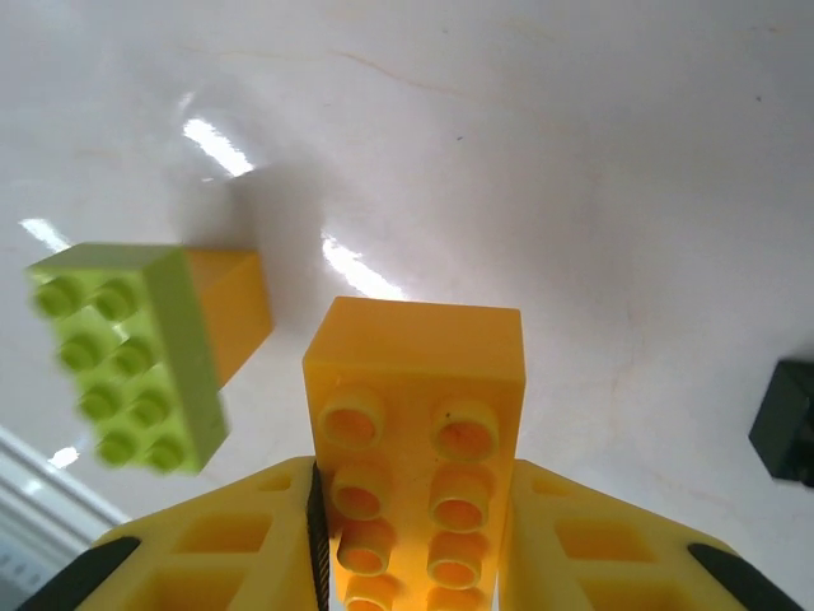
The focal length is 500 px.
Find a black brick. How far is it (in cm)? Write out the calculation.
Pixel: (785, 420)
Edge pixels: (781, 360), (781, 479)
Size in the image = 479 − 360 = 119 px
True size ≈ 3.5 cm
Depth = focal length × true size / size in the image = 500 × 3.5 / 119 = 14.7 cm
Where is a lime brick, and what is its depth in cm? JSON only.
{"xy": [127, 363], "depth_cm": 12.4}
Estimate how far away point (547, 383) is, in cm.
17.2
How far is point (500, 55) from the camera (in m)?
0.131
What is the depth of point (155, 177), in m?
0.168
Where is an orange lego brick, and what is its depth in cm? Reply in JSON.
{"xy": [413, 420], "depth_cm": 7.4}
